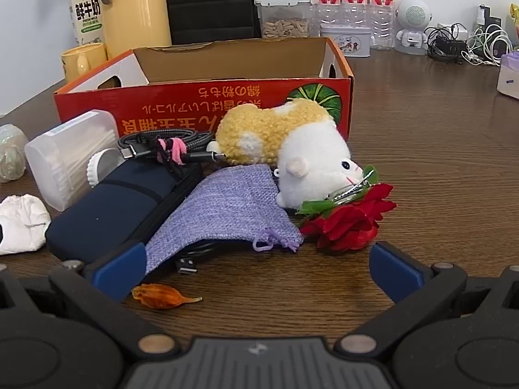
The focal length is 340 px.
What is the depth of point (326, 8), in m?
0.708
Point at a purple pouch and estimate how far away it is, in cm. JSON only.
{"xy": [234, 203], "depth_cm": 23.9}
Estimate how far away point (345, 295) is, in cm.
18.8
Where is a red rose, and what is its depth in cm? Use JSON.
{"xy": [349, 228], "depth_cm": 19.6}
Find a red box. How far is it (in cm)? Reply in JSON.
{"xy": [188, 86], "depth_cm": 32.2}
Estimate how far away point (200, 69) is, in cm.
54.6
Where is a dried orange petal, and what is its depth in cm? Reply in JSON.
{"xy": [162, 296], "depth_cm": 18.0}
